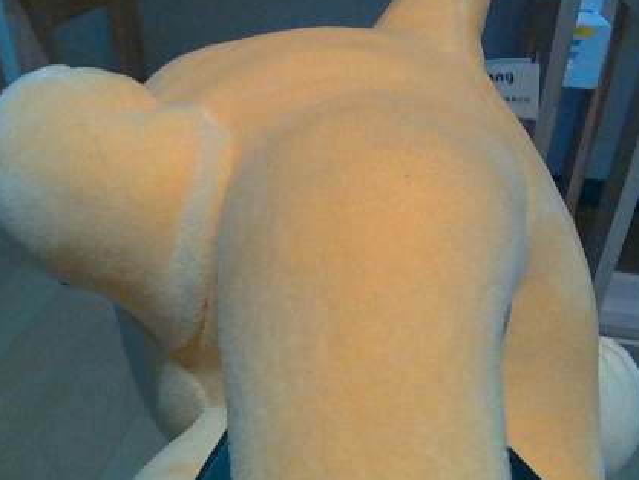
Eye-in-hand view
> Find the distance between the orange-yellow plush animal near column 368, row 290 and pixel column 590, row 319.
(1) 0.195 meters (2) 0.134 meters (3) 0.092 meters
3
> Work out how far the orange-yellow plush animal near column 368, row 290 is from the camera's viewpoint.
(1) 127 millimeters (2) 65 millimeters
2
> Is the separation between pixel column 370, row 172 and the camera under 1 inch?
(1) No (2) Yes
1
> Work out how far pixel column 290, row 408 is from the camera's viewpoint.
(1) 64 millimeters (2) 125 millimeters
1
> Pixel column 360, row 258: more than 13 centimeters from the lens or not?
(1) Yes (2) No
2
